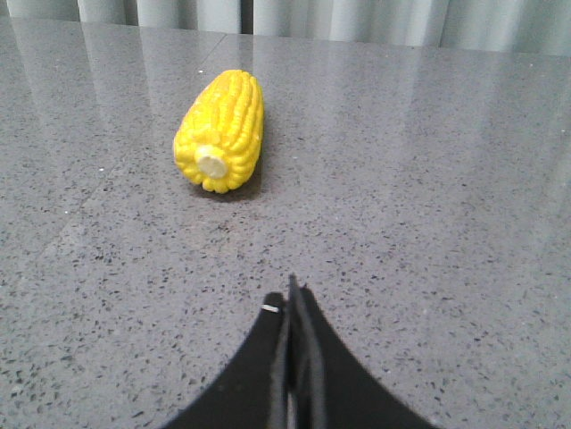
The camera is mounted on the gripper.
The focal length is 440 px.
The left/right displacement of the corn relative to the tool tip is 4.1 cm to the left.
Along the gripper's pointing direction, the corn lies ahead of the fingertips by 14.6 cm.
